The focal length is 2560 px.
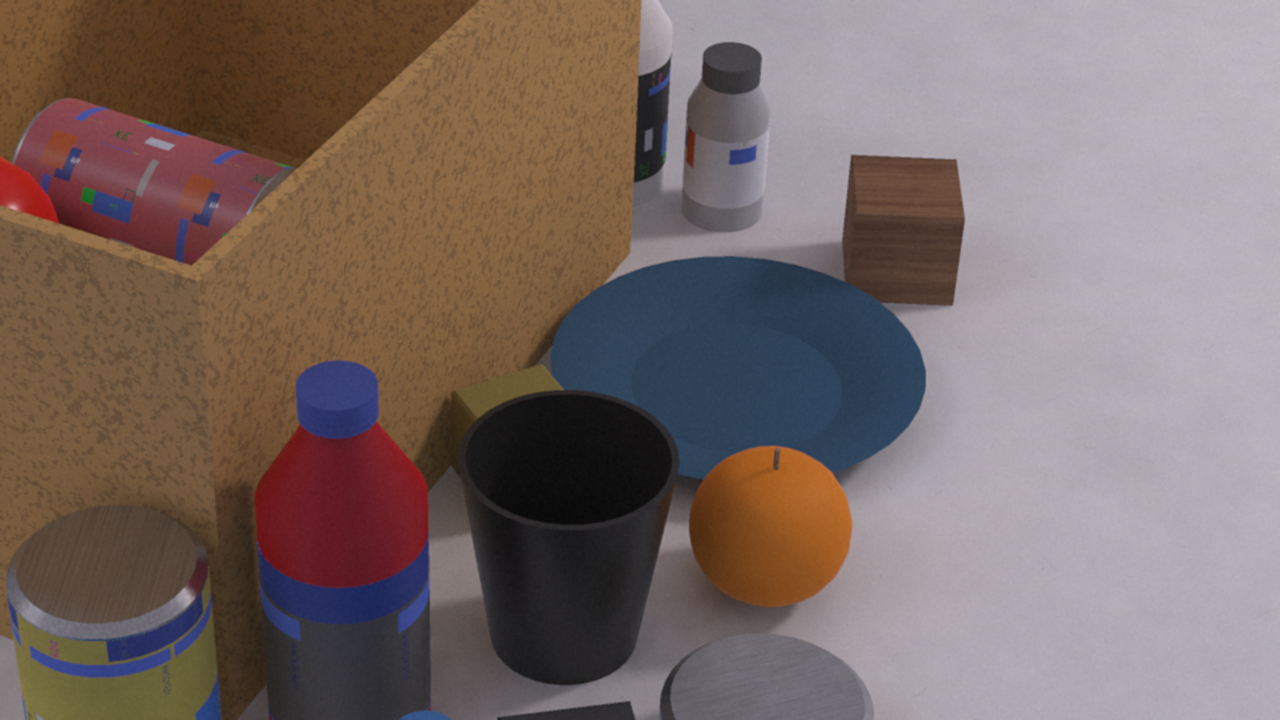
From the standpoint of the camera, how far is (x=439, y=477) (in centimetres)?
116.4

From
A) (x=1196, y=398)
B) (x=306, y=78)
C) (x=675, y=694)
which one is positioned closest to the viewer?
(x=675, y=694)

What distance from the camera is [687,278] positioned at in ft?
4.18

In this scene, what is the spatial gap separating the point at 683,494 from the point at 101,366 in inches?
12.24

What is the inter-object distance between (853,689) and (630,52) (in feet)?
1.20

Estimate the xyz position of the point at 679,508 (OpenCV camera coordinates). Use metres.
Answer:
(0.018, 0.067, 1.155)

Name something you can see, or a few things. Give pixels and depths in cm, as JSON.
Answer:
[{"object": "block", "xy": [903, 228], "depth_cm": 126.0}, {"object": "cup", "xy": [566, 574], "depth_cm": 101.1}]

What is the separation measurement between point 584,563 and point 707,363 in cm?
24.7

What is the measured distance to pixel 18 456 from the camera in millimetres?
1001

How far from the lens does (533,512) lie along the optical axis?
1085 millimetres

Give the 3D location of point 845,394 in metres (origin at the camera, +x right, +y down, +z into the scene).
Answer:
(0.098, 0.016, 1.219)

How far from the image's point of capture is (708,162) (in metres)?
1.31

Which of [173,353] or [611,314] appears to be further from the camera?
[611,314]

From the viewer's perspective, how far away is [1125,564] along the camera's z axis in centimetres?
113.6

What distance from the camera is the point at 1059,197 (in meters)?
1.37

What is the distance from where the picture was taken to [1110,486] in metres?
1.18

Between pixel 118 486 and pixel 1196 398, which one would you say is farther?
pixel 1196 398

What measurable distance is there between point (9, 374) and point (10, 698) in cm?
14.9
